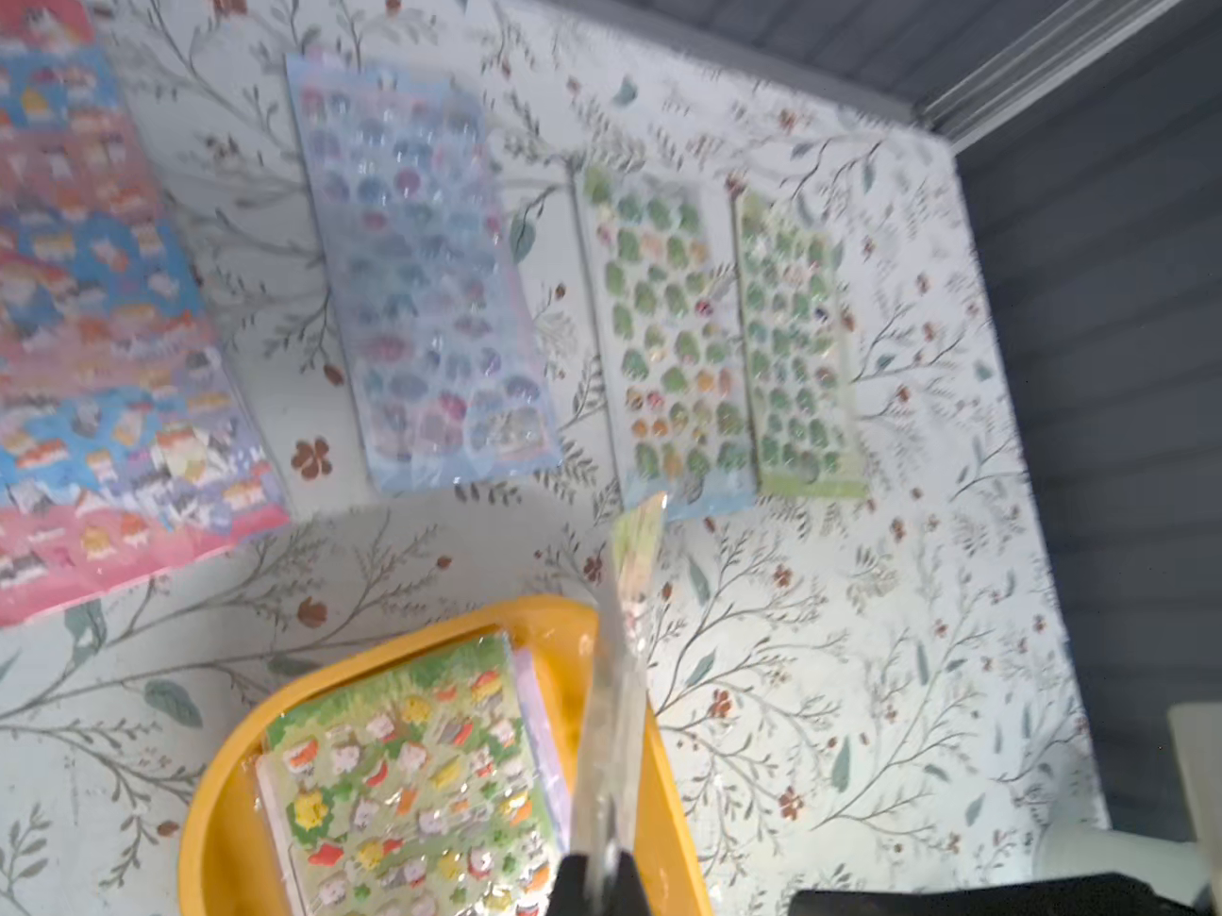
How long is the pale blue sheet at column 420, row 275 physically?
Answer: I'd say 196 mm.
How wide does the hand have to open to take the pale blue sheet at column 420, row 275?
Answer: Around 93 mm, I'd say.
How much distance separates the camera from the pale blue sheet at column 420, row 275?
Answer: Looks like 301 mm.
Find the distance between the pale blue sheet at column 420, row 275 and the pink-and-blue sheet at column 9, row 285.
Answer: Around 149 mm, point to point.
